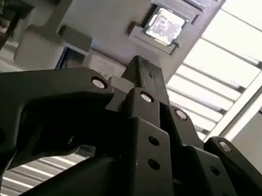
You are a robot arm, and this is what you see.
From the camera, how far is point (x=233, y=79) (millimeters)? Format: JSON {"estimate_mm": 402}
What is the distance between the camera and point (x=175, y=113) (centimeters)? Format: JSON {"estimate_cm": 12.5}
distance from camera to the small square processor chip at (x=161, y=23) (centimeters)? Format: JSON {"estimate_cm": 34.0}
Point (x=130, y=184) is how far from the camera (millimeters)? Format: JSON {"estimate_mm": 72}
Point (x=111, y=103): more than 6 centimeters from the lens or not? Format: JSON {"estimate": true}
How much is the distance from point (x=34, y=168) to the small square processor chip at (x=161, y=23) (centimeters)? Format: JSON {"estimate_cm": 29.5}
